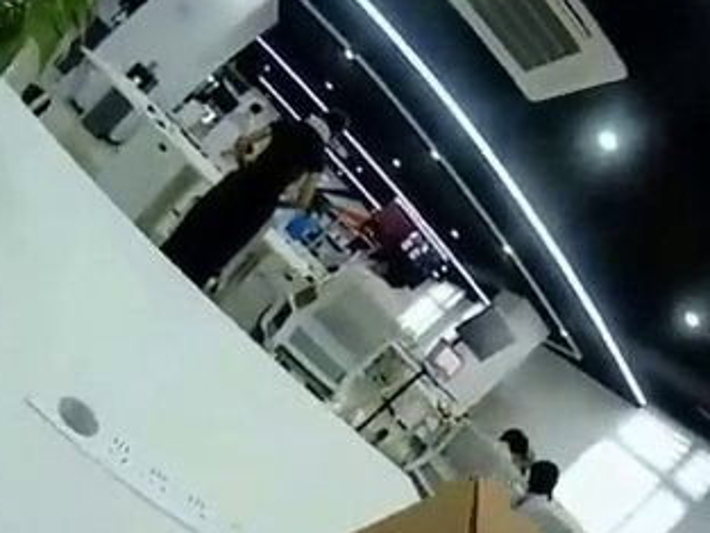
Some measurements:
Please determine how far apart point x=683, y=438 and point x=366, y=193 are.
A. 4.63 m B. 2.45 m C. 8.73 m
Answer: A
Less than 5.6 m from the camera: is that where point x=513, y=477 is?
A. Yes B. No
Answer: A
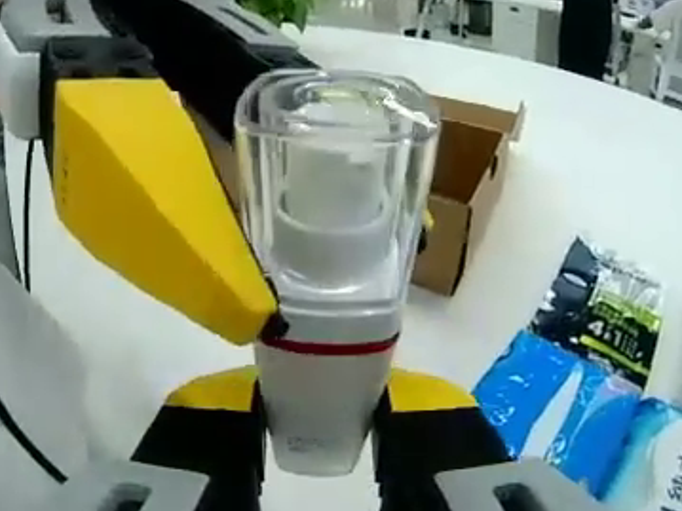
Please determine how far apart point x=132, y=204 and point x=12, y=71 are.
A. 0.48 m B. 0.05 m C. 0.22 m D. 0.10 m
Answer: B
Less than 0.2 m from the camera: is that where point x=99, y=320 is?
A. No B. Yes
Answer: A
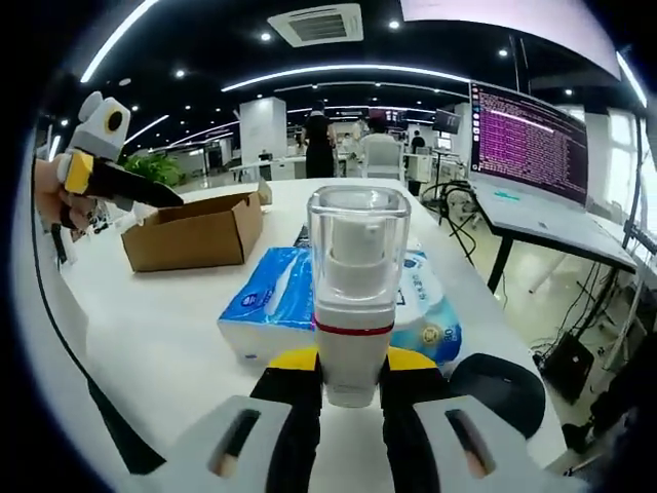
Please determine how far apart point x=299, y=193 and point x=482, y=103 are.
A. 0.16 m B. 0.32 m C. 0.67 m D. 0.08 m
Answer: C
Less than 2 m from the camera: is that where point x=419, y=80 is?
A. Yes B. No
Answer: B
